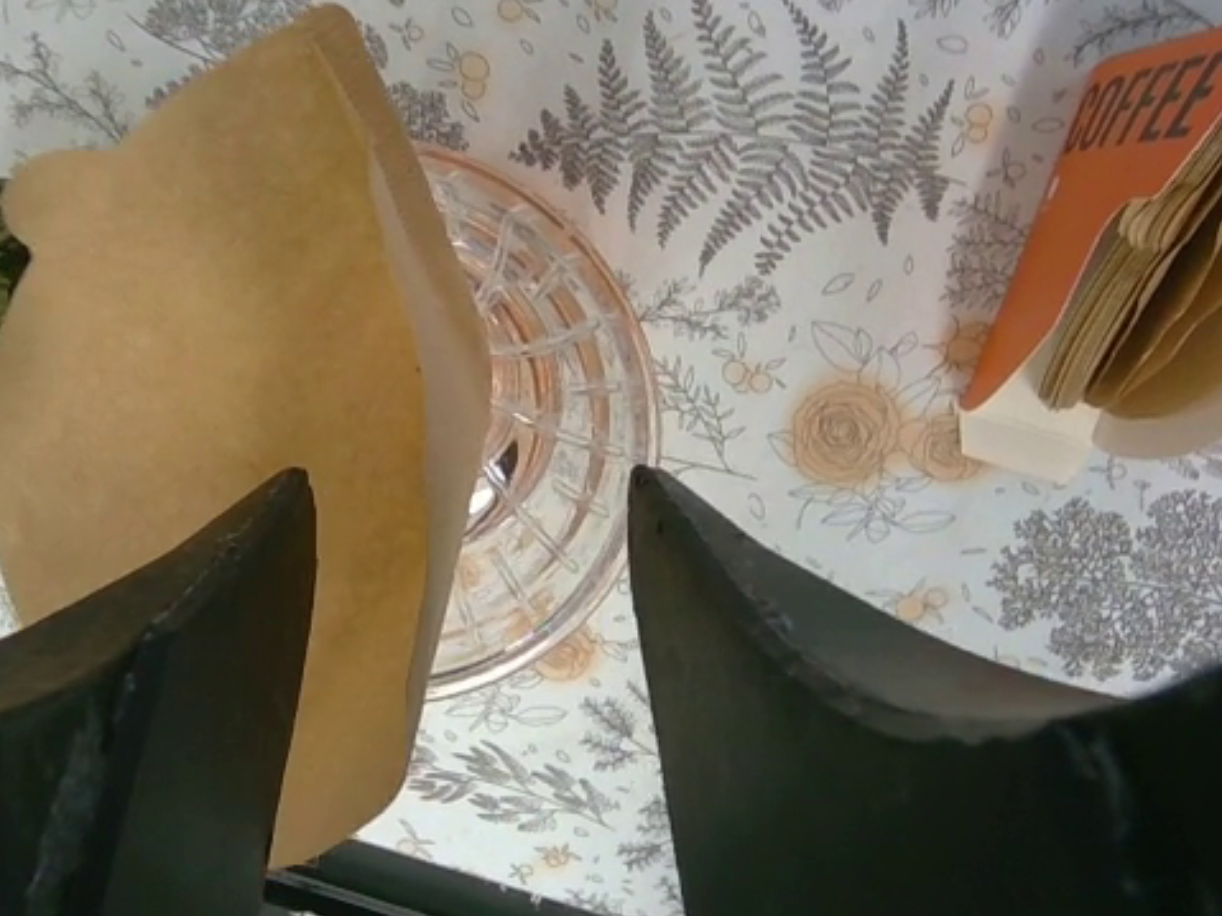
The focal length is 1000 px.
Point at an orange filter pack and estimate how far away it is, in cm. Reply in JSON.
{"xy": [1118, 213], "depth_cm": 26.8}
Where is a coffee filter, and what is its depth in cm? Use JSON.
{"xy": [200, 406], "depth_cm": 14.5}
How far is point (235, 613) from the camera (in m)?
0.104
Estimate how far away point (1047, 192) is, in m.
0.350
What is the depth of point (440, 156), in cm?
36.9
